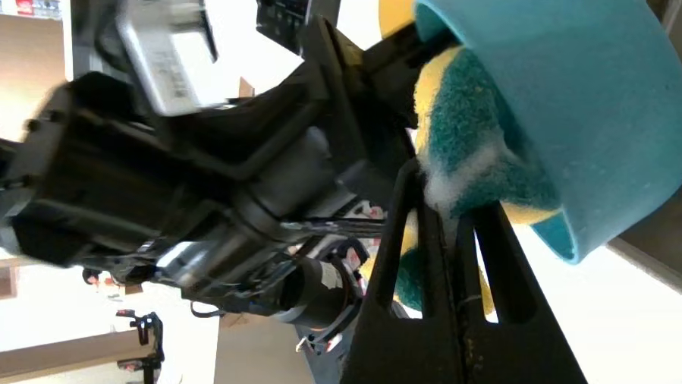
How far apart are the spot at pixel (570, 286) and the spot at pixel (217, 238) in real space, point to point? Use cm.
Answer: 24.1cm
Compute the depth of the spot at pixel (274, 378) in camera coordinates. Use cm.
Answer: 193.9cm
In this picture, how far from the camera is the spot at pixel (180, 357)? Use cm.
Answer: 168.2cm
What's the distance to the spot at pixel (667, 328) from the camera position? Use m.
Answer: 0.272m
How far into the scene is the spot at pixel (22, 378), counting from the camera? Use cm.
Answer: 312.6cm
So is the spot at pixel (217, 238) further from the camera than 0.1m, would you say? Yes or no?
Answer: yes
